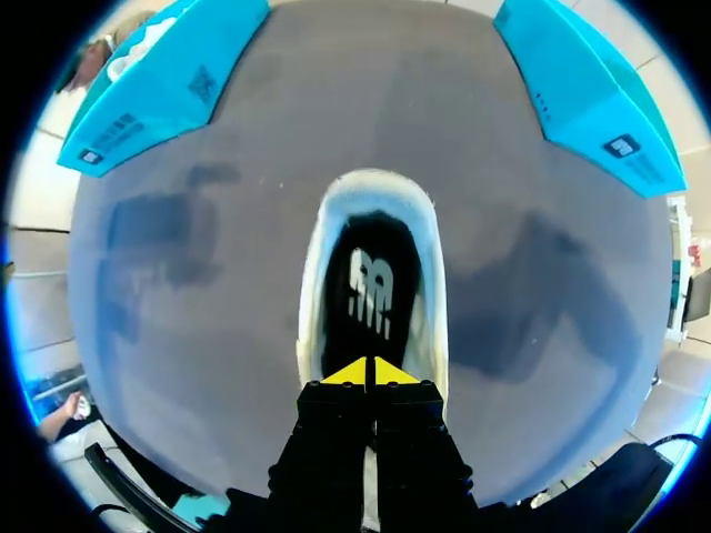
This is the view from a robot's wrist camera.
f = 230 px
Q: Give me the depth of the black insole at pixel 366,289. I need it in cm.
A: 14.3 centimeters
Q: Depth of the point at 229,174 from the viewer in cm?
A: 18.9 centimeters
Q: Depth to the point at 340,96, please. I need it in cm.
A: 18.9 centimeters
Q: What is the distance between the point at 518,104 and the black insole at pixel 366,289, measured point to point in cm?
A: 29.3 centimeters
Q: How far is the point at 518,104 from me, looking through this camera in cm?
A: 19.2 centimeters
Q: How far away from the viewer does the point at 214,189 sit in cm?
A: 18.9 centimeters
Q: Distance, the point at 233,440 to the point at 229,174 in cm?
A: 31.4 centimeters
